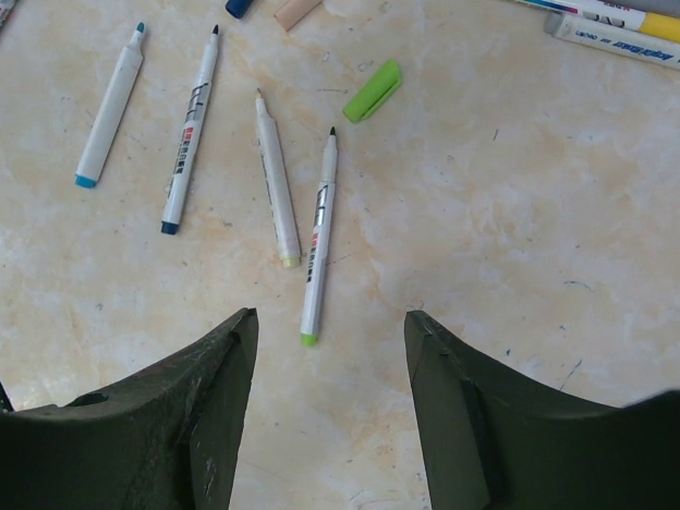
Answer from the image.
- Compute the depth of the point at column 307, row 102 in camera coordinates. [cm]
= 26.9
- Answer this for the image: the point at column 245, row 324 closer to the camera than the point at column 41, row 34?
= yes
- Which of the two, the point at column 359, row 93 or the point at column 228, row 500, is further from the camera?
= point at column 359, row 93
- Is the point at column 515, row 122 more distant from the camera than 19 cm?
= yes
